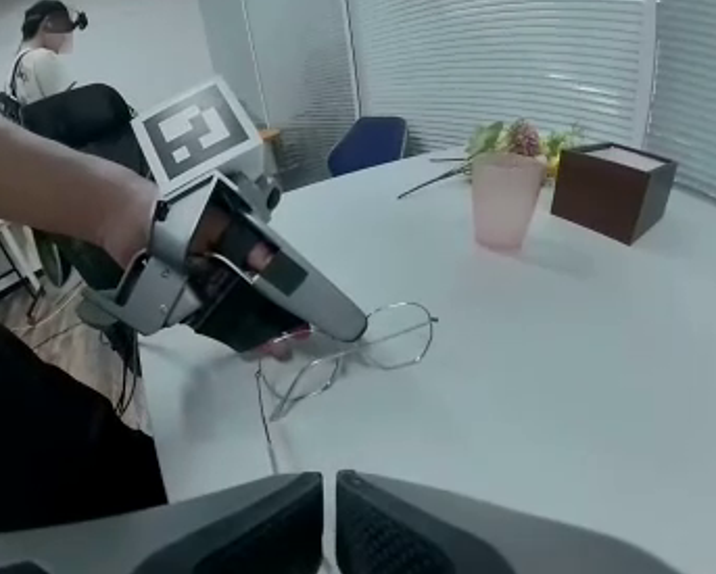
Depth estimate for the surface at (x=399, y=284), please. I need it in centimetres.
32.1 cm.

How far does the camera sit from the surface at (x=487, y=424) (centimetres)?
18.3 cm.

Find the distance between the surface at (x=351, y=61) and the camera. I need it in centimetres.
126.1 cm.

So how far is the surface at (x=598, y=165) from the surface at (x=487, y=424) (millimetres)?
376 mm.

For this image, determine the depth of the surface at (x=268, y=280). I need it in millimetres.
181 mm.

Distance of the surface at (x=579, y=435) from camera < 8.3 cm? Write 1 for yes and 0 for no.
0

